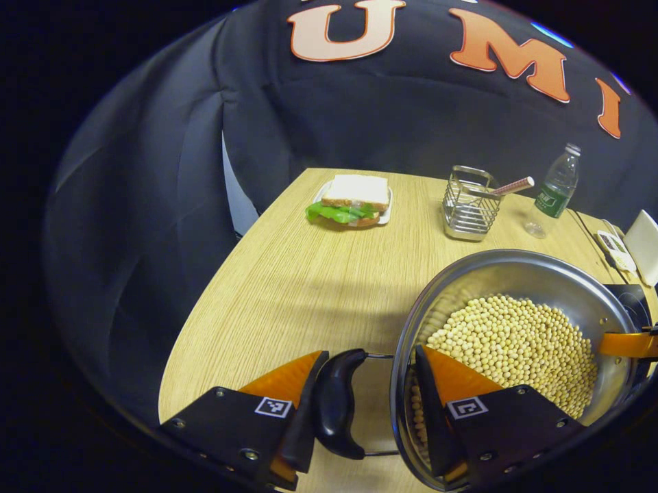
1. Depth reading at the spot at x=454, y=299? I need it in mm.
173 mm
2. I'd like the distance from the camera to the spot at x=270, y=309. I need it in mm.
238 mm
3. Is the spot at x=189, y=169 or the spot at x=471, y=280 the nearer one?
the spot at x=471, y=280
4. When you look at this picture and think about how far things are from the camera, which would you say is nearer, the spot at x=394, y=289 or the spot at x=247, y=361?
the spot at x=247, y=361
